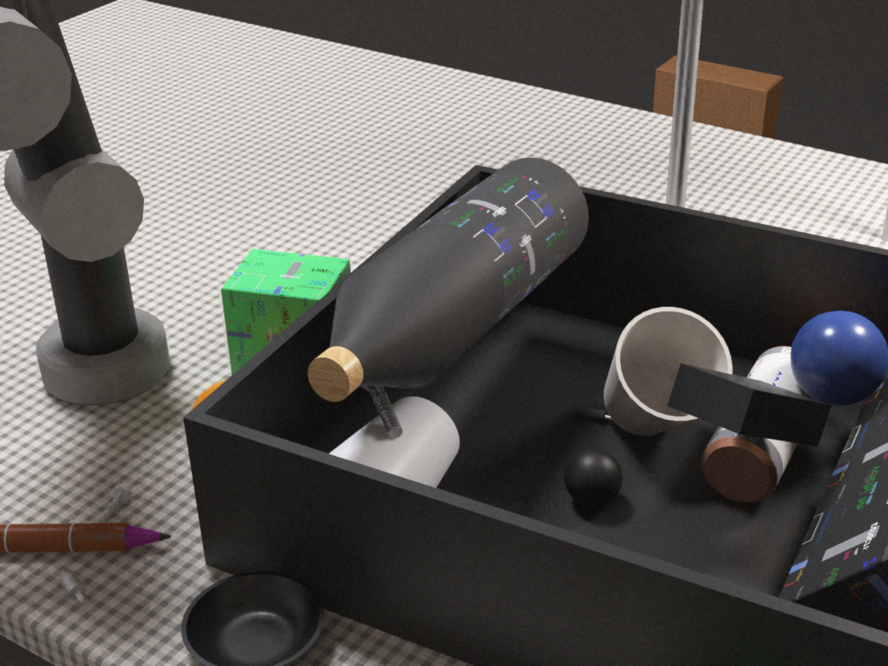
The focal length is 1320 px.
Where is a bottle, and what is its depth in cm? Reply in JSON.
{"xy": [451, 280], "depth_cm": 85.4}
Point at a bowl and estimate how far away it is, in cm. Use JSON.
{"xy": [253, 621], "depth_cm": 81.9}
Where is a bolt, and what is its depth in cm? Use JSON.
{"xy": [385, 411], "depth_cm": 86.5}
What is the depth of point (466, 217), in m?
0.92
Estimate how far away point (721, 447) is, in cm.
88.7
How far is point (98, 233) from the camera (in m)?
0.96
